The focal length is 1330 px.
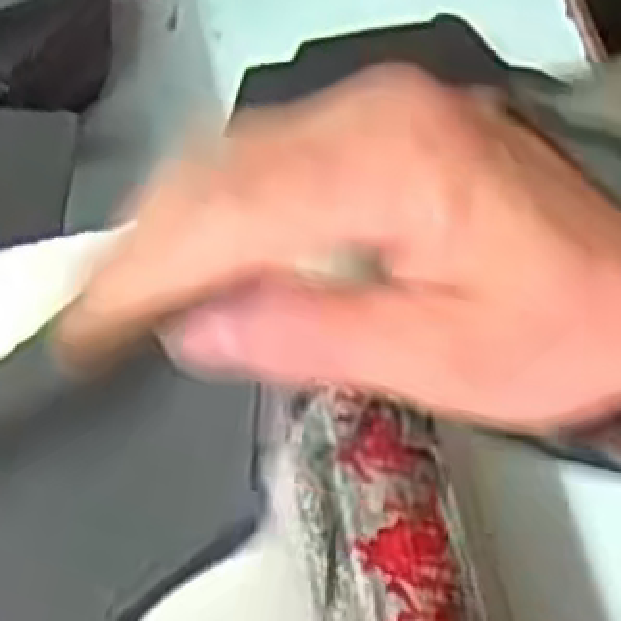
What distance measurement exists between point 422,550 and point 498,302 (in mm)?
154

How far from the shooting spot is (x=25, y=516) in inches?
15.54

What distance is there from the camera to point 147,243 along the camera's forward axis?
26.4 cm

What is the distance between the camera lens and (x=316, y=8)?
2.081 ft

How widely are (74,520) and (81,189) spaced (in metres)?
0.25

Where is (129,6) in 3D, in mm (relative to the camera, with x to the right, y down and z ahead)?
(-91, -153, 657)

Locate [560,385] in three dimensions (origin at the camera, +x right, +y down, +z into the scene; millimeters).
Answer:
(51, 15, 271)

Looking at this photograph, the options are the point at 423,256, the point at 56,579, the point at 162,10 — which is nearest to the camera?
the point at 423,256

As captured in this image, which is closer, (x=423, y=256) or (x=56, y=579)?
(x=423, y=256)

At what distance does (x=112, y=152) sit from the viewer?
2.043ft

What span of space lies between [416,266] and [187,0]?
1.408 ft

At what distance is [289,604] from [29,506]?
0.268 ft

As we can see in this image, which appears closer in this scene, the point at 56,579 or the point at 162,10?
the point at 56,579

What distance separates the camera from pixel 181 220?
0.26 metres

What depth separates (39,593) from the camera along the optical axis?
387mm

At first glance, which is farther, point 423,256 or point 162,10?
point 162,10

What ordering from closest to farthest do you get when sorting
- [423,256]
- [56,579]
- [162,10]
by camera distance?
1. [423,256]
2. [56,579]
3. [162,10]

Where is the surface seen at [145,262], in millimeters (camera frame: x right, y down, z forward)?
(-32, -10, 261)

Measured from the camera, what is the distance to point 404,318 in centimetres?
26.5

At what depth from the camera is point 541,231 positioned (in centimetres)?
25.7

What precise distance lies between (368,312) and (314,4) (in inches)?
15.65

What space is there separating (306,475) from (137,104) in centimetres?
29.7

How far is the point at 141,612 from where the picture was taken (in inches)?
15.19
